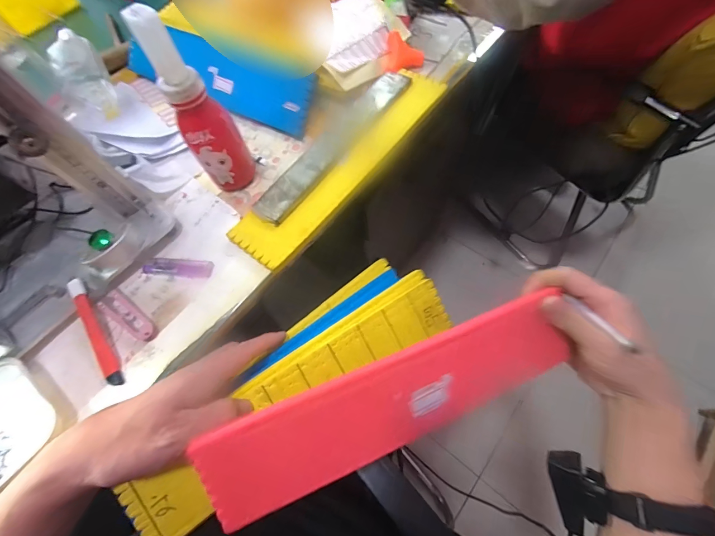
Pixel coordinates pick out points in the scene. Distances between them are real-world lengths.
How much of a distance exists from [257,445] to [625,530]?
0.33m

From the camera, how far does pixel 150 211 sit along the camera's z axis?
14.89 inches

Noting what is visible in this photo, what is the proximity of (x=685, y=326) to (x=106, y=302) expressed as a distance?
135.2 centimetres

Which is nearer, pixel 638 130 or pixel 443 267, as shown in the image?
pixel 638 130

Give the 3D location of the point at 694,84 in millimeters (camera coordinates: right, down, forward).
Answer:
(490, -267, 470)

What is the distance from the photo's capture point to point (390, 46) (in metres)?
0.45

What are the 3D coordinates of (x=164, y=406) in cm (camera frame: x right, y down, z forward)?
(-14.5, 10.4, 24.3)

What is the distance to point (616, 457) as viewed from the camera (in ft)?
0.98

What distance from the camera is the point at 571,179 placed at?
0.70 metres

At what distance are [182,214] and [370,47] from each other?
1.108 ft

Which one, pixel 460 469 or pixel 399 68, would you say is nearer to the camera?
pixel 399 68

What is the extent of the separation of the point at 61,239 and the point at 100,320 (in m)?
0.12

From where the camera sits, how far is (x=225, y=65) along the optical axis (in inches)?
18.43

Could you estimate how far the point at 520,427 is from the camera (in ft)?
2.72

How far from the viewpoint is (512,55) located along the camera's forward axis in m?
0.70

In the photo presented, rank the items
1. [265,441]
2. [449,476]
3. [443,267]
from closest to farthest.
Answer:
1. [265,441]
2. [449,476]
3. [443,267]

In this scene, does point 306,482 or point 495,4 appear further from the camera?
point 495,4

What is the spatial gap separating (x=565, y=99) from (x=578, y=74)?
49 millimetres

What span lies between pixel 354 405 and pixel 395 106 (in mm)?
362

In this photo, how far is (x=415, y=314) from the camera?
1.213 feet

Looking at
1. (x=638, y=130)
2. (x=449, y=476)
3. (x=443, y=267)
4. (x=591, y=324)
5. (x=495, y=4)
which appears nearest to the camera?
(x=591, y=324)

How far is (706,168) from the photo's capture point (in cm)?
87.4

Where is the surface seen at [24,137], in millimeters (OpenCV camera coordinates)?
(-263, -103, 256)
